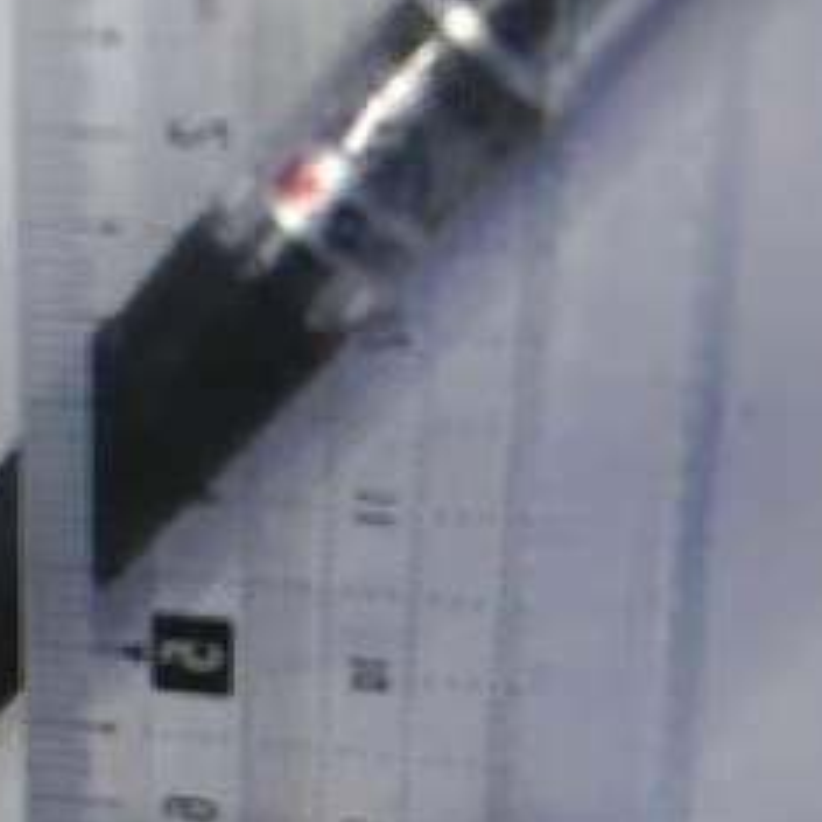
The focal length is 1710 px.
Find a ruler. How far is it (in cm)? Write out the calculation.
Position in the image: (281, 718)
Edges: (24, 613), (664, 605)
Size in the image = √((664 - 24)² + (613 - 605)²) = 640 px
True size ≈ 4.2 cm
Depth = focal length × true size / size in the image = 1710 × 4.2 / 640 = 11.2 cm
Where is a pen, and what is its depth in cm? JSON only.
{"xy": [445, 89], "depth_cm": 10.2}
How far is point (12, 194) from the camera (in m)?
0.110
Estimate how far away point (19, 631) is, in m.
0.113
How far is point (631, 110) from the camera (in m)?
0.104
